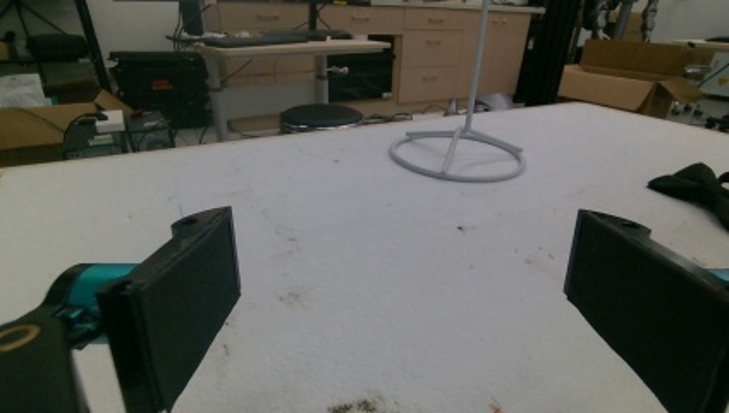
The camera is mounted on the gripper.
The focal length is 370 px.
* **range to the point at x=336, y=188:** 0.341 metres
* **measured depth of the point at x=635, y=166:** 0.432 metres
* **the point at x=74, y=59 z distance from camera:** 2.346 metres
